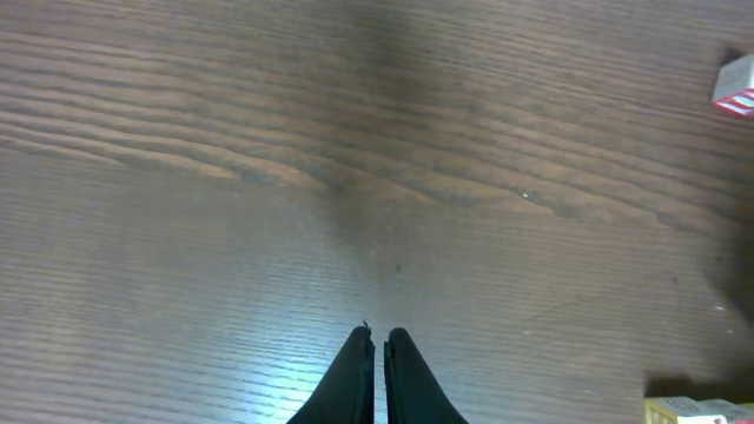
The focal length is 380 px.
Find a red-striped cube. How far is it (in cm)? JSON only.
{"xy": [736, 85], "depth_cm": 27.0}
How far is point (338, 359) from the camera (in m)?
0.075
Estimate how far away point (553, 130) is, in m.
0.277
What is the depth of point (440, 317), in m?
0.260
